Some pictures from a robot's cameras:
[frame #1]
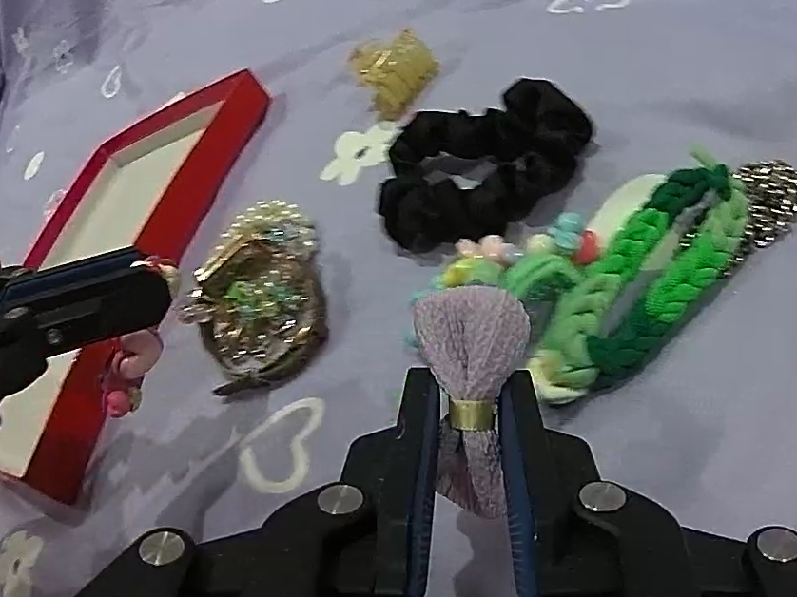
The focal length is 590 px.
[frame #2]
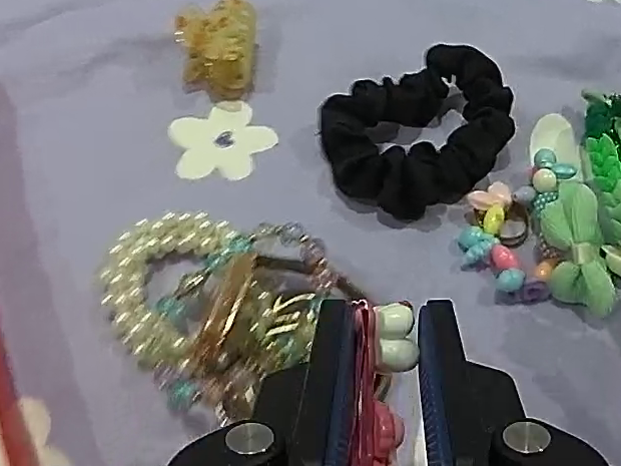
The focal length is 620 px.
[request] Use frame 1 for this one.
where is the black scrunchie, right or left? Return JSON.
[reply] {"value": "right"}
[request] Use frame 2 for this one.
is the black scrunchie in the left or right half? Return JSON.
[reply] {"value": "right"}
